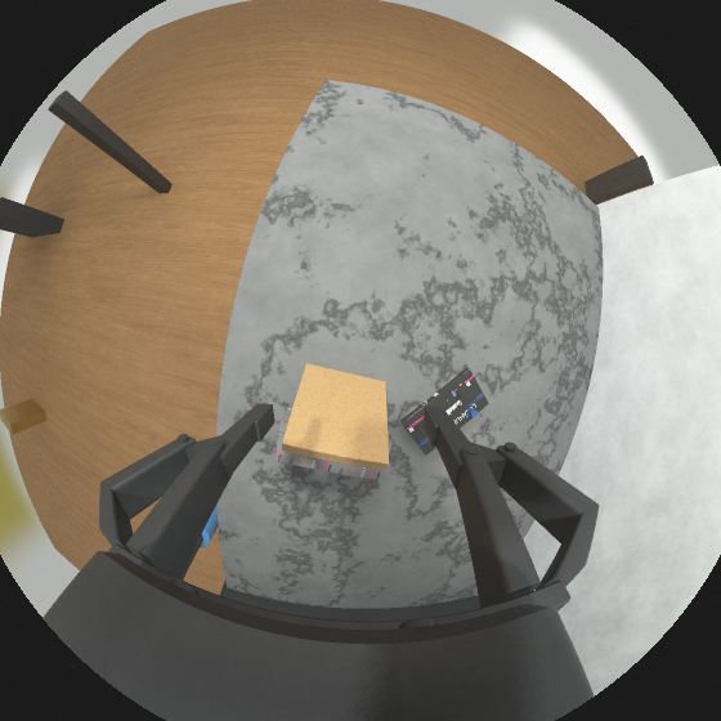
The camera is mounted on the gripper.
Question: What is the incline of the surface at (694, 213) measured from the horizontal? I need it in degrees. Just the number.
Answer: 90

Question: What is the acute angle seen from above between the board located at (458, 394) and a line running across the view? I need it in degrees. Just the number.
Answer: 36

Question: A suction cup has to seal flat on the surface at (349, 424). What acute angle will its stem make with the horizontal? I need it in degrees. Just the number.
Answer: 32

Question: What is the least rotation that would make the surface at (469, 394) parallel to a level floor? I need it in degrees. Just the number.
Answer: 0

